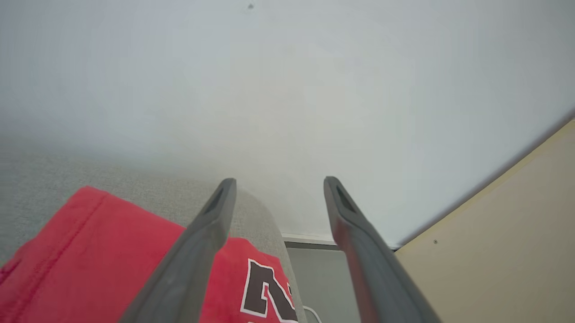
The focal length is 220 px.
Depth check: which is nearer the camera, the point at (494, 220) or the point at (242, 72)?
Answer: The point at (242, 72)
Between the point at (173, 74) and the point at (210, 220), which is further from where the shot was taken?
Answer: The point at (173, 74)
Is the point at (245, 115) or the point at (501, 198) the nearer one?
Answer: The point at (245, 115)
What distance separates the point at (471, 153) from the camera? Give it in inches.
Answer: Approximately 21.1 inches
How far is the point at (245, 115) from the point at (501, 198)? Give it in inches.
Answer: Approximately 27.9 inches
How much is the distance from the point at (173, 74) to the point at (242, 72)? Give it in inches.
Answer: Approximately 3.8 inches
